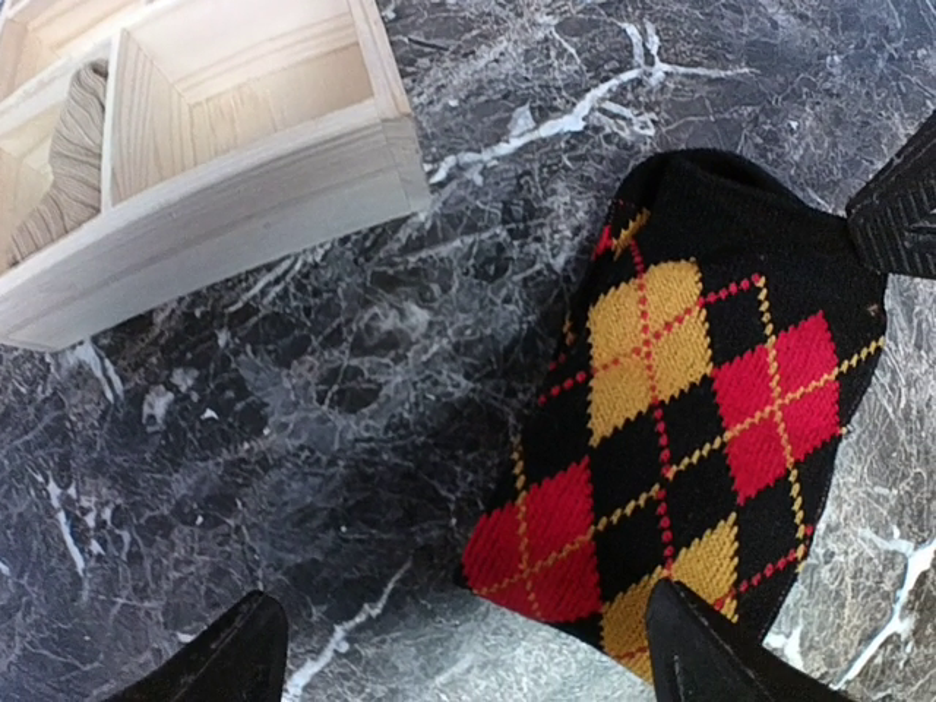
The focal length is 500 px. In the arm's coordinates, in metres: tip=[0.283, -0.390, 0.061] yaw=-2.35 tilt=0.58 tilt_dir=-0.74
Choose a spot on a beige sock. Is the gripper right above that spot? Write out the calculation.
Beige sock: at (69, 204)
Where the gripper would land: (469, 588)
Error right in the image ≈ -0.129 m
Error up in the image ≈ 0.108 m
Image right, in the arm's axes = (cos(yaw), sin(yaw)) = (cos(-2.35), sin(-2.35)) = (-0.703, -0.711)
Image up, in the arm's axes = (-sin(yaw), cos(yaw)) = (0.711, -0.703)
Move = error right * image right + error up * image up = -0.129 * (-0.703, -0.711) + 0.108 * (0.711, -0.703) = (0.167, 0.016) m
New position = tip + move = (0.283, -0.390) + (0.167, 0.016) = (0.450, -0.374) m
Length of the move = sqrt(0.167^2 + 0.016^2) = 0.168 m
Lined up (within 0.02 m)? 0.168 >= 0.02, so no
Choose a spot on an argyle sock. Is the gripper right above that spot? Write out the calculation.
Argyle sock: at (704, 388)
Where the gripper would land: (469, 588)
Error right in the image ≈ 0.056 m
Error up in the image ≈ 0.047 m
Image right, in the arm's axes = (cos(yaw), sin(yaw)) = (cos(-2.35), sin(-2.35)) = (-0.703, -0.711)
Image up, in the arm's axes = (-sin(yaw), cos(yaw)) = (0.711, -0.703)
Move = error right * image right + error up * image up = 0.056 * (-0.703, -0.711) + 0.047 * (0.711, -0.703) = (-0.006, -0.073) m
New position = tip + move = (0.283, -0.390) + (-0.006, -0.073) = (0.277, -0.463) m
Length of the move = sqrt((-0.006)^2 + (-0.073)^2) = 0.073 m
Lined up (within 0.02 m)? 0.073 >= 0.02, so no
